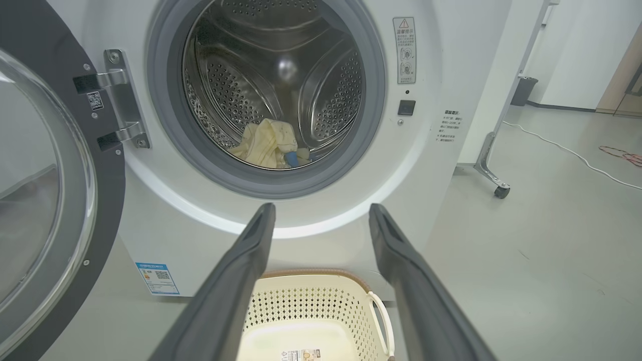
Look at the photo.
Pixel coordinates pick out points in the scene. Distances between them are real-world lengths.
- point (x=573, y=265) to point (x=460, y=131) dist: 0.74 m
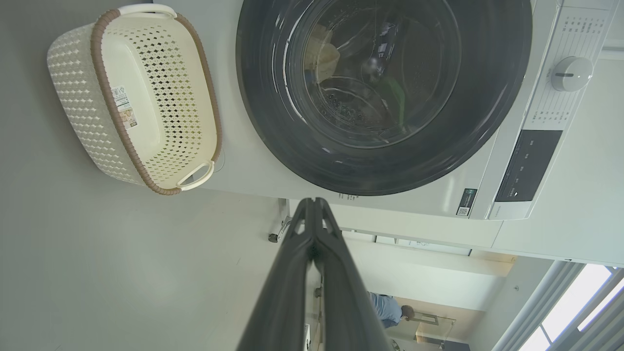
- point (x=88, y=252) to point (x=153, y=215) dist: 0.15 m
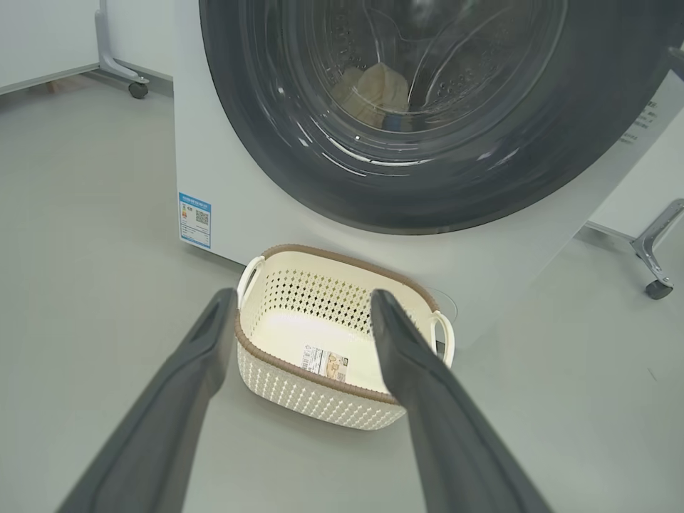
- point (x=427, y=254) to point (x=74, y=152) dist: 0.88 m
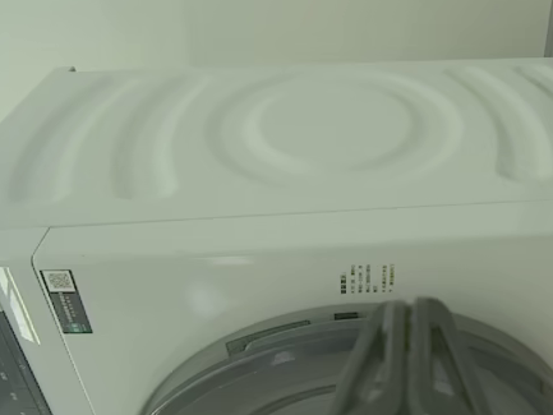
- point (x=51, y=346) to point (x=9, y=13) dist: 0.70 m
